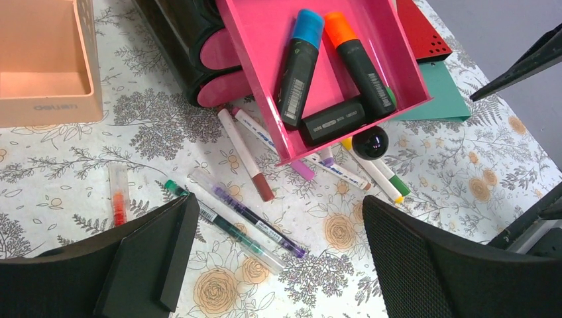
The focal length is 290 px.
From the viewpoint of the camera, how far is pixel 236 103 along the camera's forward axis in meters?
0.349

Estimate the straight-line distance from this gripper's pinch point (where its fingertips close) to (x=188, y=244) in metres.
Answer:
0.049

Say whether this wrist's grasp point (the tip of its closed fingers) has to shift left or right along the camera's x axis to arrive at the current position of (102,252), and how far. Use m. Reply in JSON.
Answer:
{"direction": "left", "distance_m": 0.044}

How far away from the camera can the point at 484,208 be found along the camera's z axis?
1.369 ft

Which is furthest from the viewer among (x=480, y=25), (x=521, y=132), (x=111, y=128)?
(x=480, y=25)

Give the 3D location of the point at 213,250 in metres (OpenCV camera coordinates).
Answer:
(-0.065, 0.084, 0.271)

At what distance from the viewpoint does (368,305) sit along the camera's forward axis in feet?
0.976

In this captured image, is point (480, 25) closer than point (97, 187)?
No

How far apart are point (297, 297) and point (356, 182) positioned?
150 millimetres

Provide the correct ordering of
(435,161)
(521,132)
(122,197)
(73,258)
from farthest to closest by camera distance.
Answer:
(521,132) > (435,161) > (122,197) > (73,258)

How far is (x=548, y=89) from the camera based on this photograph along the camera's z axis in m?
0.563

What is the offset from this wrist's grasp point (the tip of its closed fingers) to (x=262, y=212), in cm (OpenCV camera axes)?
(-1.9, 3.5, 15.3)

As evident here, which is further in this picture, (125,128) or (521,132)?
(521,132)

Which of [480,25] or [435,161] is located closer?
[435,161]

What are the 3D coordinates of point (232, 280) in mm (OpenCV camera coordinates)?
(-47, 111, 265)

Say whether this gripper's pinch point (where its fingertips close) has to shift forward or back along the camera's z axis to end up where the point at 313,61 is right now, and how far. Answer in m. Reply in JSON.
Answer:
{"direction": "forward", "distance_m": 0.085}

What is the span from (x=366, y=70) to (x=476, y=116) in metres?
0.382

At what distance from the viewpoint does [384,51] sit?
11.32 inches

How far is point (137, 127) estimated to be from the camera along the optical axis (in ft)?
0.971

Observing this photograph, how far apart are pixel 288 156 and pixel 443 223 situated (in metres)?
0.289

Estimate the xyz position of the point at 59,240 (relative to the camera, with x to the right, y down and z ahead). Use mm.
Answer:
(-185, 65, 234)

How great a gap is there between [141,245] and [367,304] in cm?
27.7

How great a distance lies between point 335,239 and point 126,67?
0.305 m

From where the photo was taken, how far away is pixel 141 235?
0.298 ft

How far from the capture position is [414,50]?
0.475 meters

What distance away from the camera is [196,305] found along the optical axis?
9.73 inches

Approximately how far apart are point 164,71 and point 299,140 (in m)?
0.205
